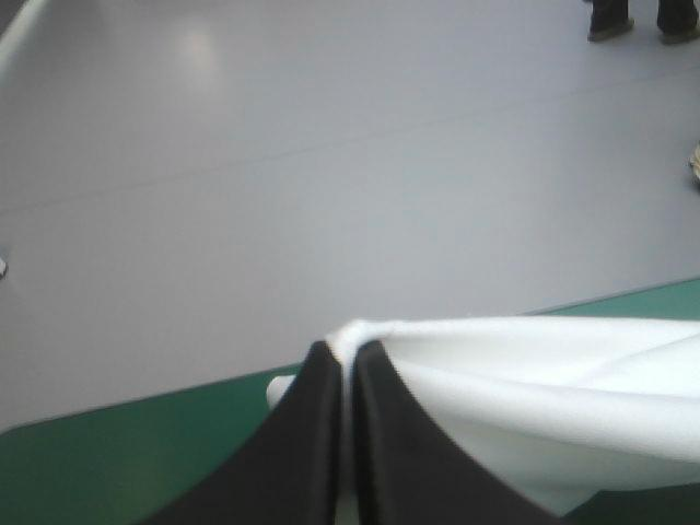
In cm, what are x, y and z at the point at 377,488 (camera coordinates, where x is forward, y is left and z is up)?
(6.6, -0.4, -3.1)

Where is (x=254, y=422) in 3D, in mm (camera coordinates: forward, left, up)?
(523, 88, -181)

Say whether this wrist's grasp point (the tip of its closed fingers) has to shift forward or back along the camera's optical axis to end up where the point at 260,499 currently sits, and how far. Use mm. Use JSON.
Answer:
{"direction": "back", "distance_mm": 57}

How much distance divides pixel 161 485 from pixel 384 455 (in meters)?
0.49

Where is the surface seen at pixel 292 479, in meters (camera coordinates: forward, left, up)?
(0.067, 0.007, -0.030)

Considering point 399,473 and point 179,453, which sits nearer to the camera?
point 399,473

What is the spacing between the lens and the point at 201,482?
6.5 centimetres

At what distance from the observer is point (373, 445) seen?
0.252ft

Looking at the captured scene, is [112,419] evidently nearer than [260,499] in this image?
No

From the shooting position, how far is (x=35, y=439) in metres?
0.54

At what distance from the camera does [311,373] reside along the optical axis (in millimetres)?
99

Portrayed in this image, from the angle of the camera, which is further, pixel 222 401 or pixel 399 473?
pixel 222 401

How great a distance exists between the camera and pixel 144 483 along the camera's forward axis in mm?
491

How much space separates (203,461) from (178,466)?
2.3 centimetres

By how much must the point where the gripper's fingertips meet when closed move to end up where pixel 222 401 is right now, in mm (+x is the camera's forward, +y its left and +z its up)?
(424, 125, -135)

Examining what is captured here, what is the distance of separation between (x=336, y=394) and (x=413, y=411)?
0.051 feet

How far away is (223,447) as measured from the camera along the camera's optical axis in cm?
50.9

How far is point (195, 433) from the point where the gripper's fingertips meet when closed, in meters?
0.46

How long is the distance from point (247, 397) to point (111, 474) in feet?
0.45

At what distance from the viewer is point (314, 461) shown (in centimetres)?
7.2

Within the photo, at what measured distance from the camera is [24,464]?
1.709 ft

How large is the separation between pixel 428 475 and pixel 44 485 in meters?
0.56

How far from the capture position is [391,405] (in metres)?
0.09
